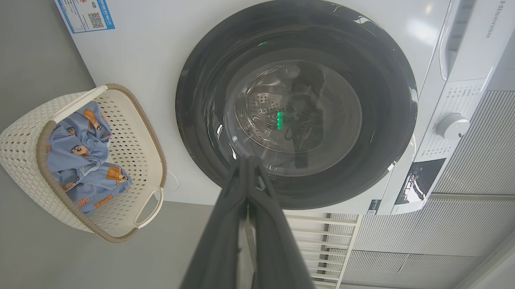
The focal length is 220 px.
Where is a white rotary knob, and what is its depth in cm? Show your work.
Position in the image: (452, 126)
Edges: (444, 138), (461, 115)
Size in the image = √((461 − 444)² + (138 − 115)²) = 29 px
True size ≈ 5.1 cm
Depth = focal length × true size ÷ size in the image = 220 × 5.1 ÷ 29 = 38.7 cm
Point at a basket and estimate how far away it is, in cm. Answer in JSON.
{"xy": [115, 223], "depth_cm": 45.0}
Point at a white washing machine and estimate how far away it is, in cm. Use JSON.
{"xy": [313, 68], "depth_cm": 42.1}
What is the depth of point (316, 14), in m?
0.32
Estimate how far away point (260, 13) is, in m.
0.33
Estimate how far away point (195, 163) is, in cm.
53.7
